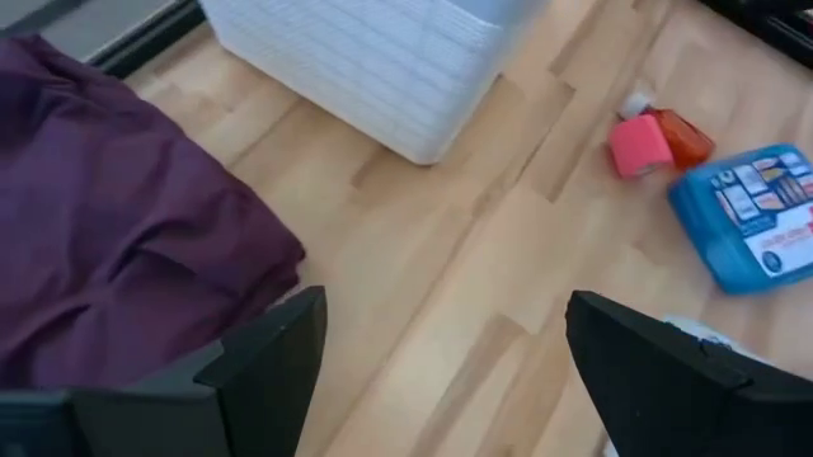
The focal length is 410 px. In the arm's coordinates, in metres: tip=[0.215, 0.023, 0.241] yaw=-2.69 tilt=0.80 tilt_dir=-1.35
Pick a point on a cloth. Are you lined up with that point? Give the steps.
Cloth: pixel (114, 241)
Going straight down, the gripper lands at: (350, 384)
Gap right in the picture ≈ -0.176 m
Gap up in the picture ≈ 0.084 m
Picture right, in the arm's axes = (cos(yaw), sin(yaw)) = (cos(-2.69), sin(-2.69)) = (-0.900, -0.436)
Picture up, in the arm's axes = (-sin(yaw), cos(yaw)) = (0.436, -0.900)
Move = gap right * picture right + gap up * picture up = -0.176 * (-0.900, -0.436) + 0.084 * (0.436, -0.900) = (0.195, 0.001) m
Goal = tip + move = (0.215, 0.023) + (0.195, 0.001) = (0.410, 0.024) m
Length of the move = sqrt(0.195^2 + 0.001^2) = 0.195 m
Lined up (within 0.02 m)? 0.195 >= 0.02, so no
